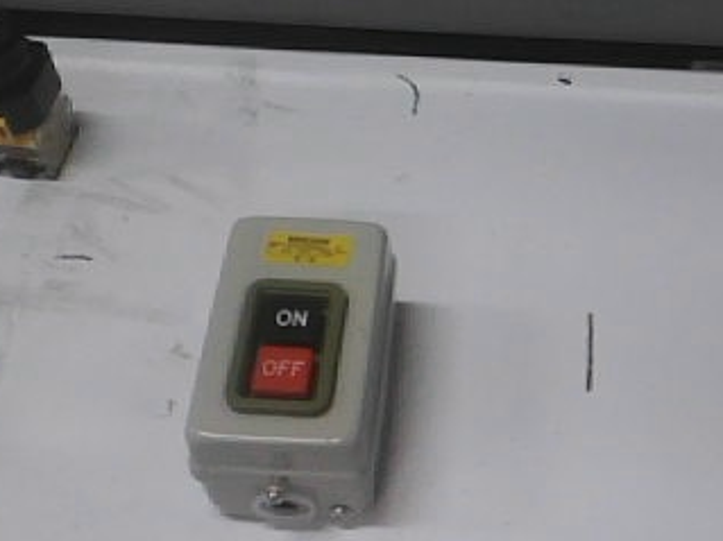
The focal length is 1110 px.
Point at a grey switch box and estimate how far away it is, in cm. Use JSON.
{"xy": [286, 413], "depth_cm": 34.4}
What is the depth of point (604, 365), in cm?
42.3
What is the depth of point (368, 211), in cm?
46.3
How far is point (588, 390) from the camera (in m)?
0.42
